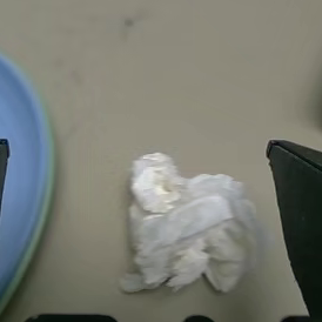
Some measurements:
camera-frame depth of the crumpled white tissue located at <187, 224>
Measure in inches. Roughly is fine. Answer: Around 6 in.
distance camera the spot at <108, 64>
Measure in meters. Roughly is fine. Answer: 0.24 m, roughly.
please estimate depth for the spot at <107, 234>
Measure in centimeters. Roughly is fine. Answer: The depth is 18 cm.
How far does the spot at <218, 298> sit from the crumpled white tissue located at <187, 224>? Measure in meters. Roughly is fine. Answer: ~0.03 m
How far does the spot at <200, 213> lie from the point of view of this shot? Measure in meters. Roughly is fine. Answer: Maybe 0.16 m.
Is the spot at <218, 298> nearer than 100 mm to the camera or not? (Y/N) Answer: N
